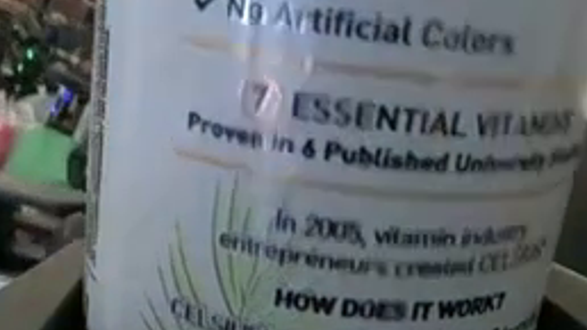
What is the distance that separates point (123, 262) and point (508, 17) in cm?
4.2

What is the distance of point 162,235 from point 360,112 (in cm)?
2.2

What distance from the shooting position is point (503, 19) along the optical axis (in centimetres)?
6.3

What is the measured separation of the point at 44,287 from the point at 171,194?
0.090 feet

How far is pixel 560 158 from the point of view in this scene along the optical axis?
0.236 ft

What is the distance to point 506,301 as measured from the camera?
7.3 cm

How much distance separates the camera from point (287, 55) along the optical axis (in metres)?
0.062

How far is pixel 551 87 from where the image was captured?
0.068 meters

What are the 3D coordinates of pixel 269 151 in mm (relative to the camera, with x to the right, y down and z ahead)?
(-2, -1, 64)

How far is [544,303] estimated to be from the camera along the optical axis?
0.087 m

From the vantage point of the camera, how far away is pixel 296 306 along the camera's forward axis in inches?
2.62

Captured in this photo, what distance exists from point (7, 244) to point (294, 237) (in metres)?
0.140

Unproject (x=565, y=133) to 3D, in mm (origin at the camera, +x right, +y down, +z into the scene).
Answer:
(25, -3, 71)

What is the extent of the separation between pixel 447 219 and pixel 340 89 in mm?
15

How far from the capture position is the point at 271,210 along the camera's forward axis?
0.065 m

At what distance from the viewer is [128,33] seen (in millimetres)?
68

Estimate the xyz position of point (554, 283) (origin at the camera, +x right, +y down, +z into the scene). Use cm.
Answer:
(3.1, 1.4, 9.1)
